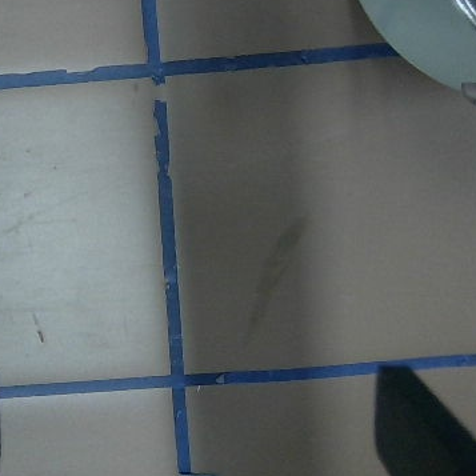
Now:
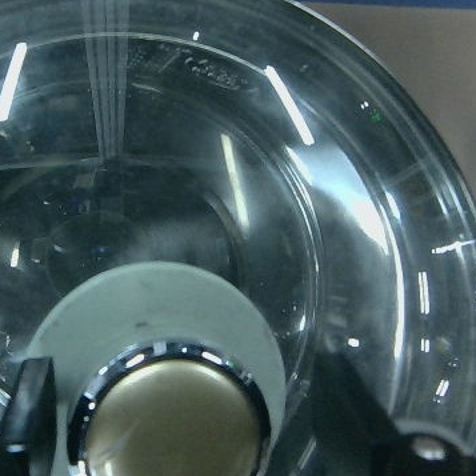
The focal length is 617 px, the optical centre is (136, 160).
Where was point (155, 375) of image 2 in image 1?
out of view
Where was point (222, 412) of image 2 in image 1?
out of view
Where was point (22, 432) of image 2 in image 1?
on the gripper
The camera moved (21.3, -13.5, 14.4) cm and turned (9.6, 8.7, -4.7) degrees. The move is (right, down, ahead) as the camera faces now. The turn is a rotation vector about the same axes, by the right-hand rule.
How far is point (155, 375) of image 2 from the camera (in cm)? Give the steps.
Match in image 1: out of view, so can't triangulate
Depth by eye ≈ 13.2 cm
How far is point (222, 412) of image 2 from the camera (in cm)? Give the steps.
Match in image 1: out of view, so can't triangulate
Depth by eye ≈ 13.3 cm
